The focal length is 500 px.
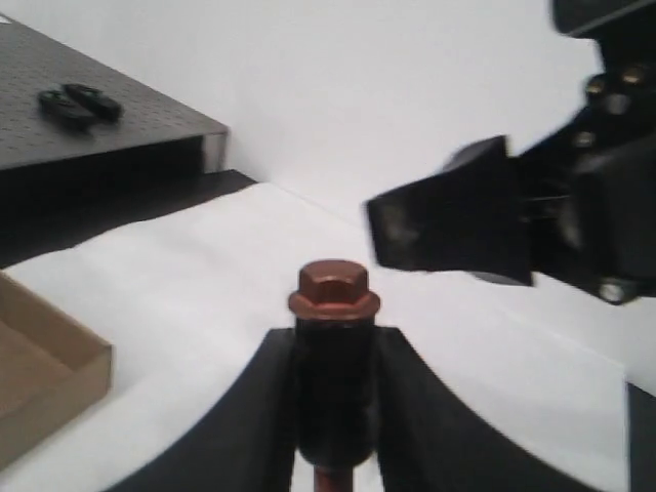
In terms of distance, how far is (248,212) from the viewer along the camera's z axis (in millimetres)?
724

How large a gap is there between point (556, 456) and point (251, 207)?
48.4 cm

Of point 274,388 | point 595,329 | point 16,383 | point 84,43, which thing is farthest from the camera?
point 84,43

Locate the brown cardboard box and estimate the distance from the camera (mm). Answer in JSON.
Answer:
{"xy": [56, 360], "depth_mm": 410}

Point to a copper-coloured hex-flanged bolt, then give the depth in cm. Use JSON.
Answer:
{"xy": [332, 289], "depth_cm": 10.4}

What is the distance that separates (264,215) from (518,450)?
67.3 cm

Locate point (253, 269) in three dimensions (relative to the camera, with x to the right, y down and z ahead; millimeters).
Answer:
(-91, 54, 610)

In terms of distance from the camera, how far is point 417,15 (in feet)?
2.01

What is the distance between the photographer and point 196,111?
0.86 m

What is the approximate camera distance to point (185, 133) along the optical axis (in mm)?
774

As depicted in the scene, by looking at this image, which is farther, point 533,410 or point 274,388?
point 533,410

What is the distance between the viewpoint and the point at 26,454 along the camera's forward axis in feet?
1.13

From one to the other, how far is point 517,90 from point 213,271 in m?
0.41

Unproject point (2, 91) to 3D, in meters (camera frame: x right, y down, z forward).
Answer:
(-0.465, -0.189, 0.728)

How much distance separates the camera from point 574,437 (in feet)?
1.63

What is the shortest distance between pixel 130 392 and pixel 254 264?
0.765ft

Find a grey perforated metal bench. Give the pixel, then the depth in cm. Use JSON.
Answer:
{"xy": [104, 122], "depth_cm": 73.0}

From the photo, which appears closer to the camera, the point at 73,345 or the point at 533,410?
the point at 73,345

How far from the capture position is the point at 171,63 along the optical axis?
2.751 feet

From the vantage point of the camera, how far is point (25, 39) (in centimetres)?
95.8

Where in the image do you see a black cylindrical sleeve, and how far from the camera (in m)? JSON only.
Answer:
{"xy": [330, 404], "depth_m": 0.103}
